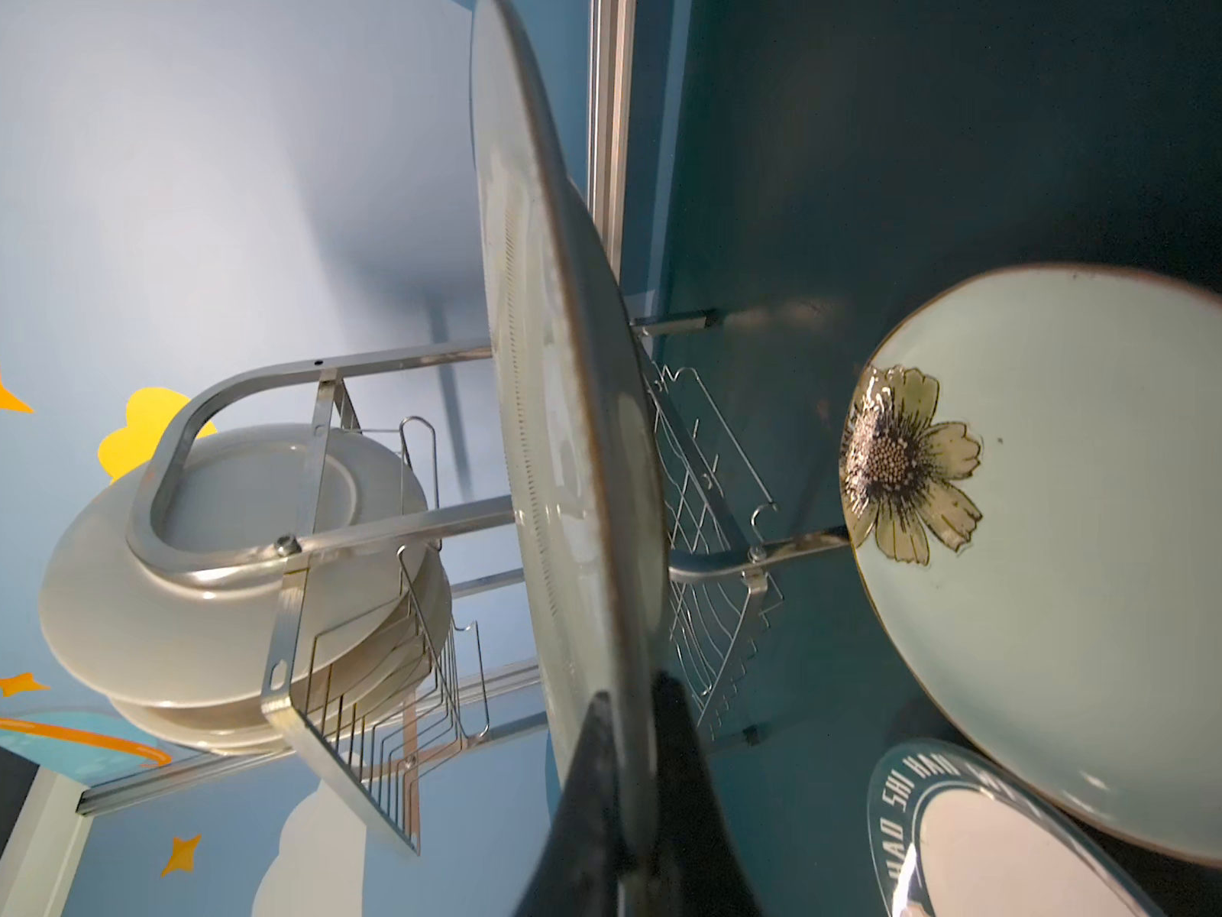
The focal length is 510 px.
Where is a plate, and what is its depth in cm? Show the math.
Position in the image: (1094, 450)
Opposite edges: (1093, 267), (1093, 824)
Span in pixels = 824 - 267 = 557 px
Real span ≈ 18.7 cm
Distance = focal length × real span / span in pixels = 510 × 18.7 / 557 = 17.1 cm
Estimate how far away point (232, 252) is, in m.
0.455
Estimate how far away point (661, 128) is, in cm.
47.0
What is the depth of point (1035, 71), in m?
0.190
